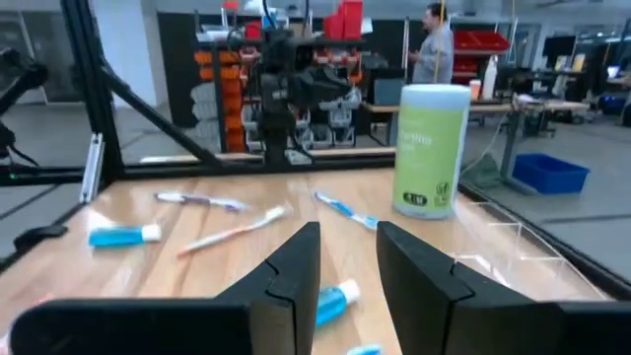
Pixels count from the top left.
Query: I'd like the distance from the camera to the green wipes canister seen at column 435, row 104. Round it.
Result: about 0.47 metres
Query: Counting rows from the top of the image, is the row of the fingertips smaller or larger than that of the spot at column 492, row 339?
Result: smaller
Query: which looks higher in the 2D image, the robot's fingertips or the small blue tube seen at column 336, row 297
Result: the robot's fingertips
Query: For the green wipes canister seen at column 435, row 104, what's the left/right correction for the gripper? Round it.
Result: 0.16 metres right
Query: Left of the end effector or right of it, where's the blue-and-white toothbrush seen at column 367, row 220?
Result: right
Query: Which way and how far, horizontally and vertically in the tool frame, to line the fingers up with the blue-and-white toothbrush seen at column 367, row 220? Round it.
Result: 0.07 metres right and 0.20 metres down
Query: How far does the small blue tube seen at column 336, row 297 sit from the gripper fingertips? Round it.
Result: about 0.25 metres
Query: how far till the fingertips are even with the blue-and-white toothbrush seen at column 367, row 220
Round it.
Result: about 0.38 metres
